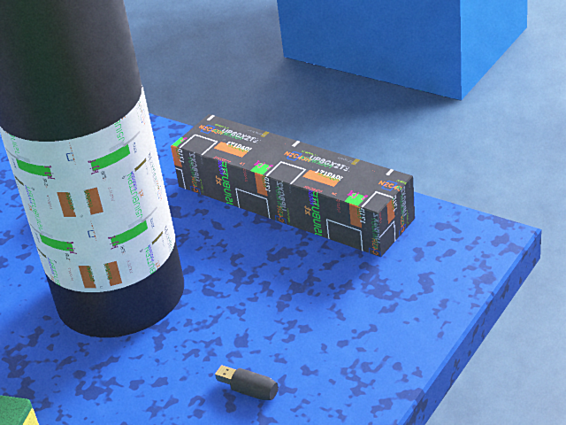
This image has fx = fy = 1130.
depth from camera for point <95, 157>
Depth: 64.8 cm.
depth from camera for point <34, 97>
Depth: 61.9 cm.
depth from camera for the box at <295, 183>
Depth: 77.5 cm.
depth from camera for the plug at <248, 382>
Depth: 67.1 cm.
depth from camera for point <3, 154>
Depth: 91.4 cm.
